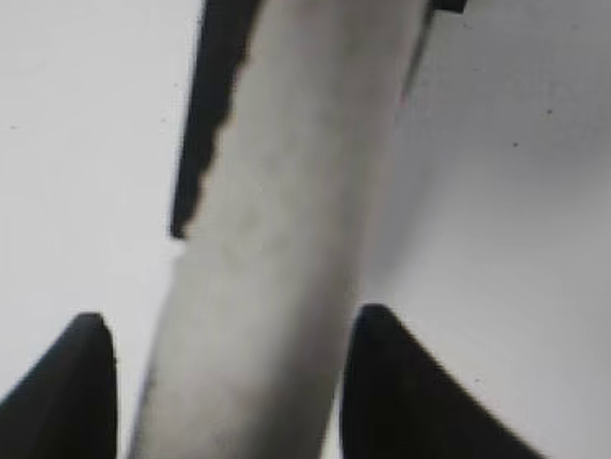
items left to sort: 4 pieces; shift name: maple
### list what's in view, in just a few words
pale bar, black object behind it, gripper fingers, white surface

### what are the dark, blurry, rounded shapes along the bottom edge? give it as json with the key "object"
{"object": "gripper fingers"}

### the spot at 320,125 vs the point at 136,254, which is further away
The point at 136,254

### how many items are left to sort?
there are 4 pieces left to sort.

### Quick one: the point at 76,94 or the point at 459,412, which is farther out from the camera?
The point at 76,94

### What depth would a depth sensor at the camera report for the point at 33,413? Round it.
0.09 meters

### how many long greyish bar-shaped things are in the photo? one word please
one

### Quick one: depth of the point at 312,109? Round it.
0.09 meters

